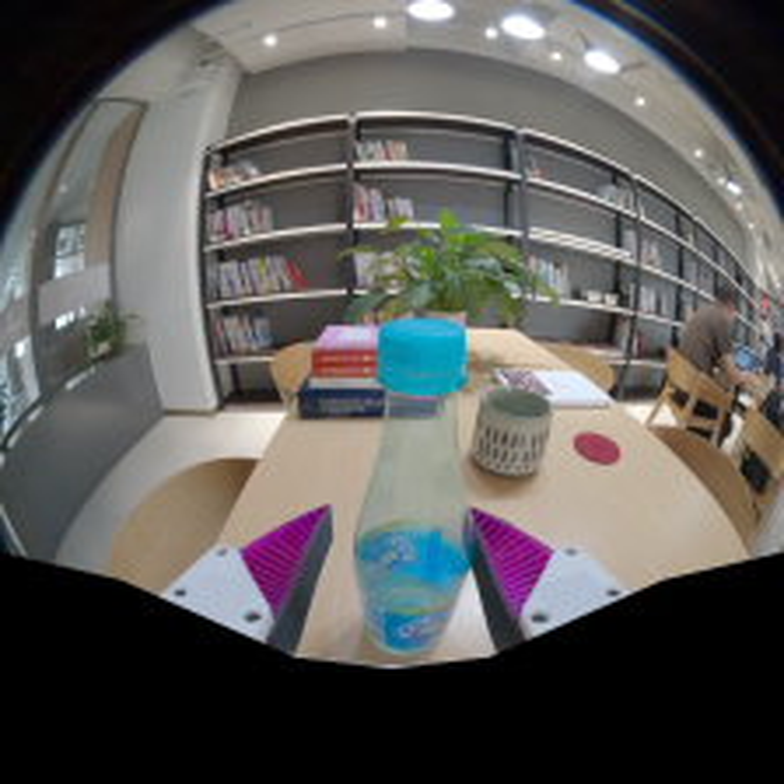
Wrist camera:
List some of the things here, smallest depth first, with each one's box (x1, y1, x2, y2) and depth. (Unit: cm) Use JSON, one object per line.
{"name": "patterned ceramic cup", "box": [472, 388, 553, 476], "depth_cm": 32.4}
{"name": "wooden chair", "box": [105, 458, 259, 595], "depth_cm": 37.1}
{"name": "red round coaster", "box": [574, 434, 620, 466], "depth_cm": 39.3}
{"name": "thick book", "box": [298, 378, 385, 420], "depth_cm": 49.8}
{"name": "thick book", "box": [315, 326, 378, 354], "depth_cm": 52.4}
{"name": "thick book", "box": [494, 368, 609, 410], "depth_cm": 56.0}
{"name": "wooden chair", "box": [542, 343, 616, 392], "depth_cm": 92.9}
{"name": "wooden chair", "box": [270, 343, 315, 410], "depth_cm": 93.0}

